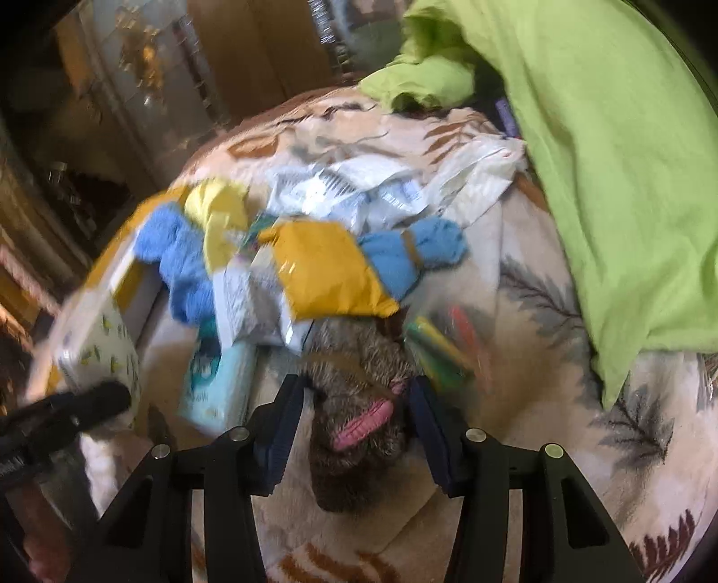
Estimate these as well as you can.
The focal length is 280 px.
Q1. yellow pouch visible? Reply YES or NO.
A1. YES

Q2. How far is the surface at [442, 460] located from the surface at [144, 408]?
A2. 22.9 centimetres

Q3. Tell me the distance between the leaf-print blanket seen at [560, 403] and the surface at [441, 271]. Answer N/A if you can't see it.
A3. 11.6 centimetres

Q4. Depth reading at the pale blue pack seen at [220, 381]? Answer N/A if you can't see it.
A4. 15.2 centimetres

